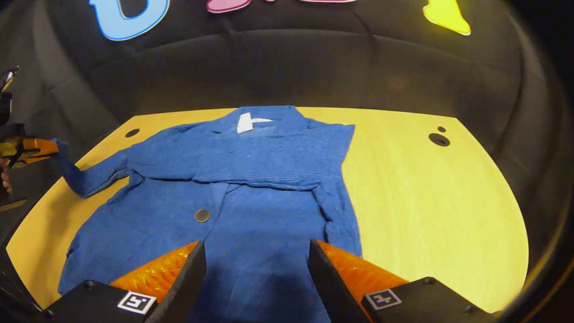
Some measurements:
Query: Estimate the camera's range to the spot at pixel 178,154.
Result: About 39.7 cm
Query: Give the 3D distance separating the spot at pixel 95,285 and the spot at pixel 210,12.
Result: About 58.7 cm
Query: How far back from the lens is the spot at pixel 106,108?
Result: About 60.8 cm
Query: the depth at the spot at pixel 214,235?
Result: About 24.1 cm
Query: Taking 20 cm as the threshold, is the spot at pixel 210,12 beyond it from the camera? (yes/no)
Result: Yes
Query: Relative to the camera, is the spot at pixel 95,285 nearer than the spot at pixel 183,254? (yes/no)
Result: Yes
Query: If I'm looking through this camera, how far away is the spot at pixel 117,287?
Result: About 6.1 cm
